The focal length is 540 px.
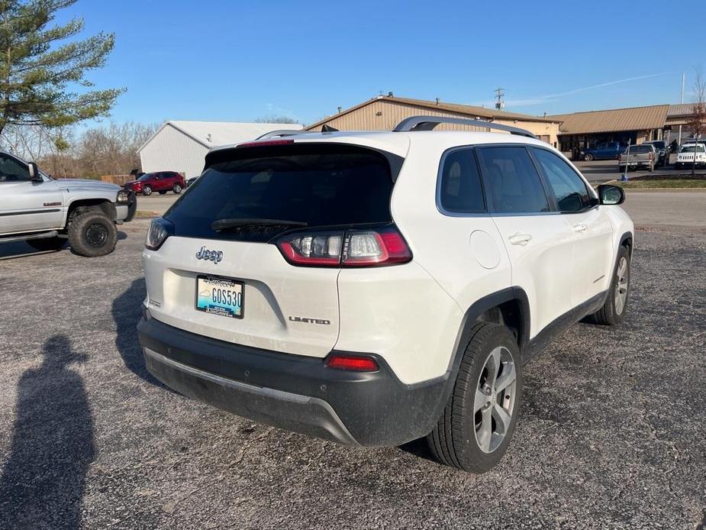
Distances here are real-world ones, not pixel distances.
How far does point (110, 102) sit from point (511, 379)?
700 inches

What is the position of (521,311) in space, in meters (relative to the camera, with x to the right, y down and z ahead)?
(0.96, 0.27, 3.05)

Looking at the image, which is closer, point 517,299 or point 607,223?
point 517,299

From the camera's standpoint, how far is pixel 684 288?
20.6 ft

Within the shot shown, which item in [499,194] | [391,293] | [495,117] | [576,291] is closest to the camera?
[391,293]

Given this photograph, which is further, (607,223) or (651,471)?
(607,223)

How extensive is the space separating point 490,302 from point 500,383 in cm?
50

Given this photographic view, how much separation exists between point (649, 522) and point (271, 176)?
7.67ft

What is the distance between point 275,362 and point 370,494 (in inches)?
32.9

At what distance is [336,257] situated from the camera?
87.7 inches

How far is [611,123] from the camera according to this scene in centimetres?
5684

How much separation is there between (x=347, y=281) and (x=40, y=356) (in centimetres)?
370

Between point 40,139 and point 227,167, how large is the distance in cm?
3254

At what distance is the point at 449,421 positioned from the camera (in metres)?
2.53

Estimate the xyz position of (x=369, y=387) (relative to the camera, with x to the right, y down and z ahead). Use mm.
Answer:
(66, 504, 2215)

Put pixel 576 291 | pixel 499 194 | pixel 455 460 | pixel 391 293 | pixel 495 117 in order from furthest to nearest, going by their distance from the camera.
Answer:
pixel 495 117, pixel 576 291, pixel 499 194, pixel 455 460, pixel 391 293

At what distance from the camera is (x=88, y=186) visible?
9.42m

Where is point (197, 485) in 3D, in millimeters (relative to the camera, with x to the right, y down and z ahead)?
(-790, 1117, 2729)

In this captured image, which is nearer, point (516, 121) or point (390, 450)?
point (390, 450)

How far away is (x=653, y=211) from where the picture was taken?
14695 millimetres

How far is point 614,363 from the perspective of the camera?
13.5ft

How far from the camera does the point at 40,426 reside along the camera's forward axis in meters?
3.38

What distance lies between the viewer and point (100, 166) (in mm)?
56094
